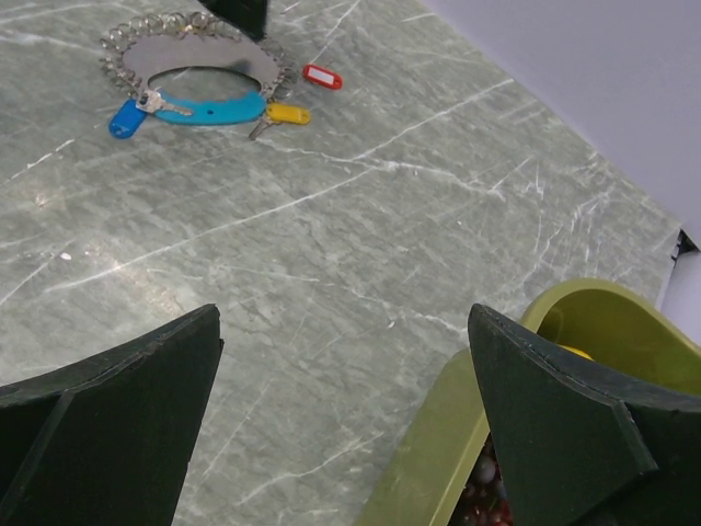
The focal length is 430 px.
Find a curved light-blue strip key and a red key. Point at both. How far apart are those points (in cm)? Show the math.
Curved light-blue strip key: at (242, 110), depth ≈ 46.0 cm
Red key: at (314, 73), depth ≈ 50.8 cm
Gap across the image ≈ 9.4 cm
Depth gap = 50.8 − 46.0 = 4.8 cm
Total distance = √(gap across the image² + depth gap²) = √(9.4² + 4.8²) = 10.6 cm
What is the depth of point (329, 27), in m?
0.549
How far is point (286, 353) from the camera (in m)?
0.383
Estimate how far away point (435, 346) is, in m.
0.430
